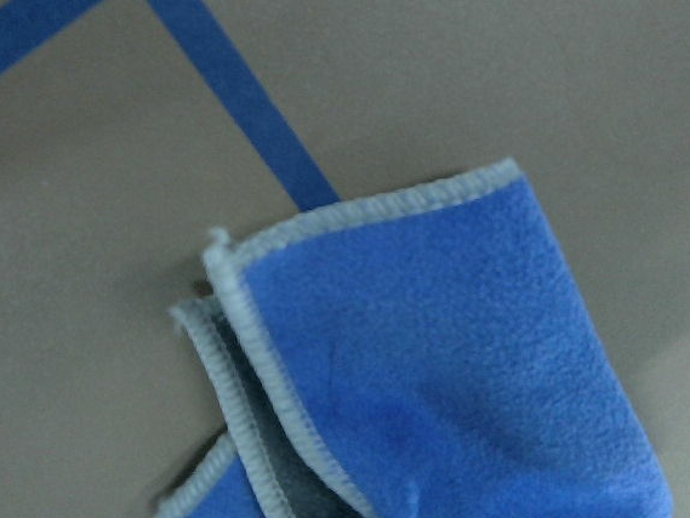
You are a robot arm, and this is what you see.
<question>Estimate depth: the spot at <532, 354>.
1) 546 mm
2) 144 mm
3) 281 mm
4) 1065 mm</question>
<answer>2)</answer>
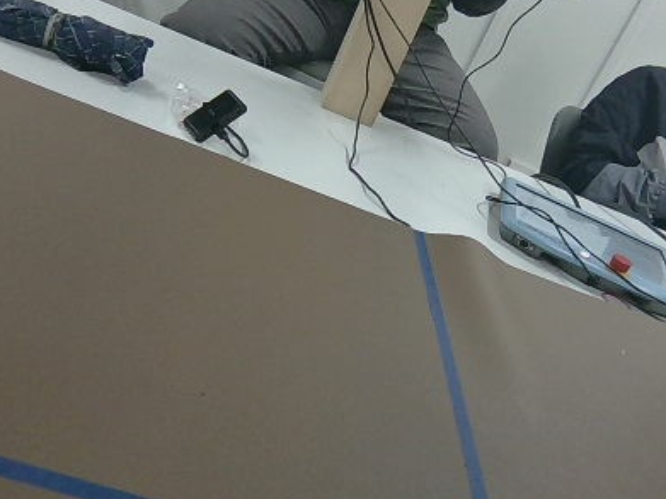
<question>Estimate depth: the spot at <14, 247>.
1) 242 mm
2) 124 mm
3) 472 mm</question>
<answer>3)</answer>
